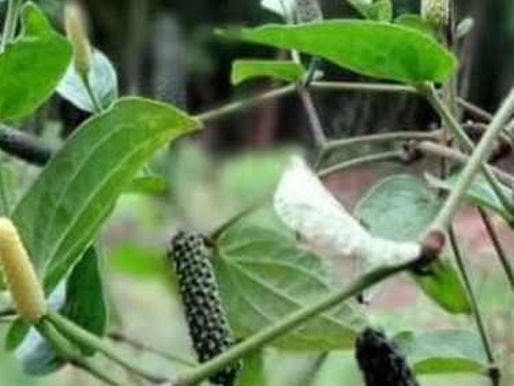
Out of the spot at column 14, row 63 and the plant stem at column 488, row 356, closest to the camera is the spot at column 14, row 63.
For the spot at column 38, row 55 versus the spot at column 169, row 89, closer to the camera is the spot at column 38, row 55.
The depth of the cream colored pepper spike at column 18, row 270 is 51 cm.
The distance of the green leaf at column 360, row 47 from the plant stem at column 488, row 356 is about 11 cm.
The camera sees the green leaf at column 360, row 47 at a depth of 55 cm.
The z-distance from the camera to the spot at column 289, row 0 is 72 cm.
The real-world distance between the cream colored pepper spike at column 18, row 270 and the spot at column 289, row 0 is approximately 23 cm.
